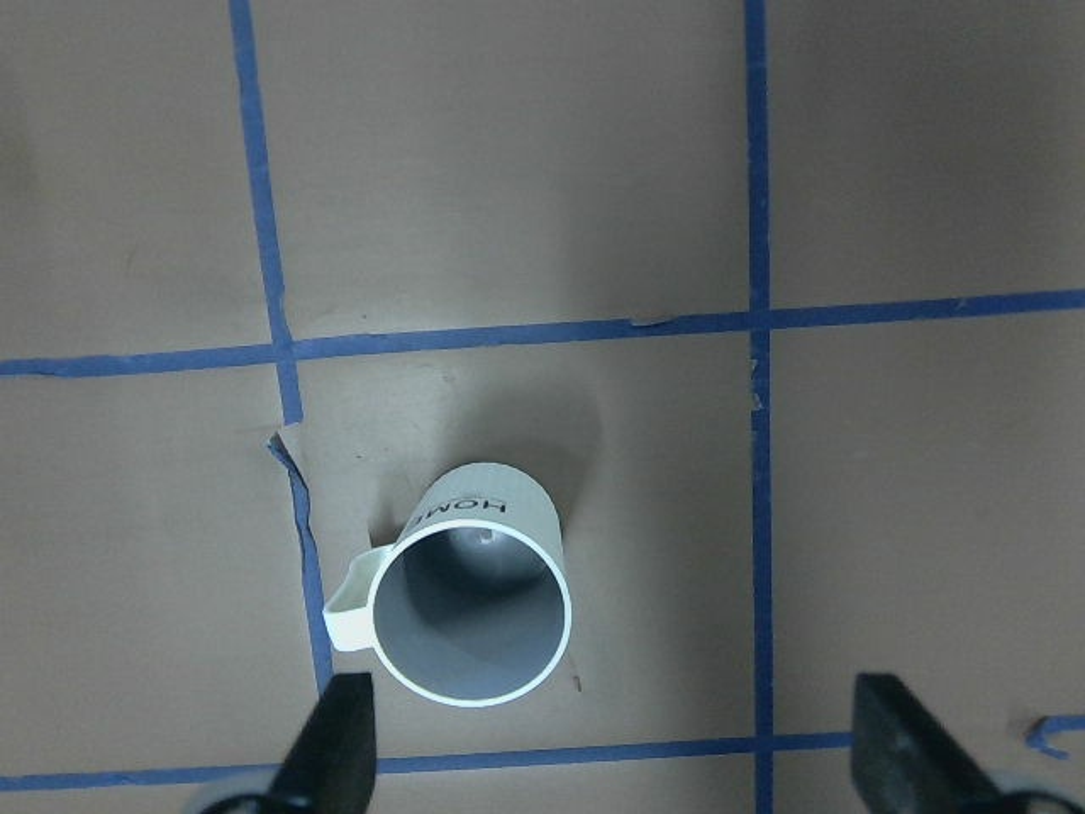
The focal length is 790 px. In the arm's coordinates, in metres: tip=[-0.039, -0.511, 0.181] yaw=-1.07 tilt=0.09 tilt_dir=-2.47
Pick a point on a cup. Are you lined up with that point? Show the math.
Cup: pixel (461, 606)
Spot straight below the gripper: (568, 433)
Error right in the image ≈ -0.054 m
Error up in the image ≈ -0.082 m
Image right, in the arm's axes = (cos(yaw), sin(yaw)) = (cos(-1.07), sin(-1.07)) = (0.480, -0.877)
Image up, in the arm's axes = (-sin(yaw), cos(yaw)) = (0.877, 0.480)
Move = error right · image right + error up · image up = -0.054 · (0.480, -0.877) + (-0.082) · (0.877, 0.480) = (-0.098, 0.008) m
Target = tip + move = (-0.039, -0.511) + (-0.098, 0.008) = (-0.137, -0.503) m
Length of the move = √((-0.098)² + 0.008²) = 0.098 m
Lined up (within 0.02 m)? 0.098 ≥ 0.02, so no
